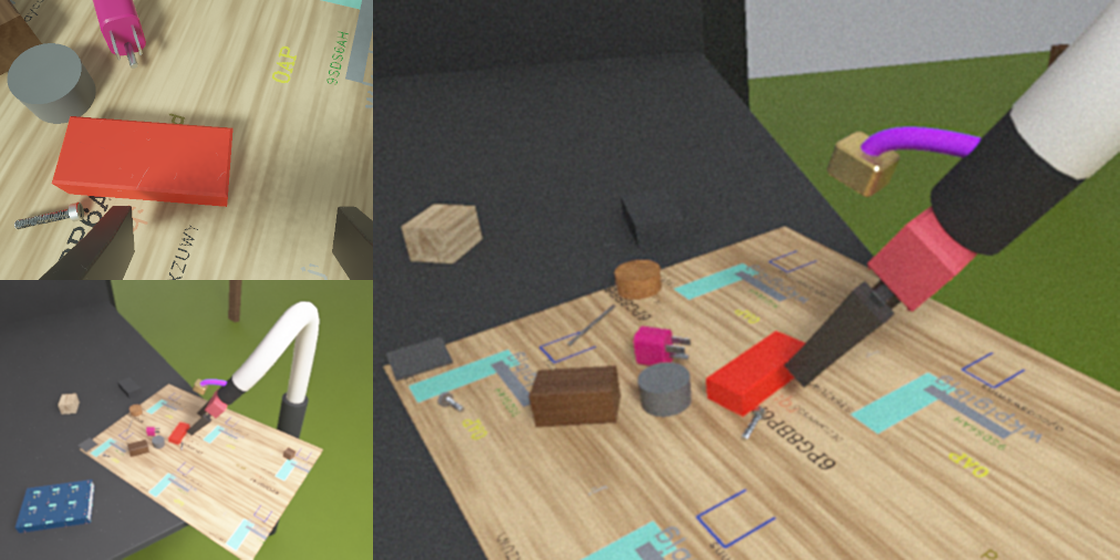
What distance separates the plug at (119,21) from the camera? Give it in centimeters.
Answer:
Around 19.0cm.
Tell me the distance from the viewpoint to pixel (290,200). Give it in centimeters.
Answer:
Around 16.5cm.
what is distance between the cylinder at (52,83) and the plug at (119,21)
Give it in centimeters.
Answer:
Around 5.0cm.
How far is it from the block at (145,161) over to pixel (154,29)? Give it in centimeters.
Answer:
Around 10.5cm.
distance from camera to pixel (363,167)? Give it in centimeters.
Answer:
Around 16.9cm.
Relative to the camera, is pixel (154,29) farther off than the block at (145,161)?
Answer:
Yes.
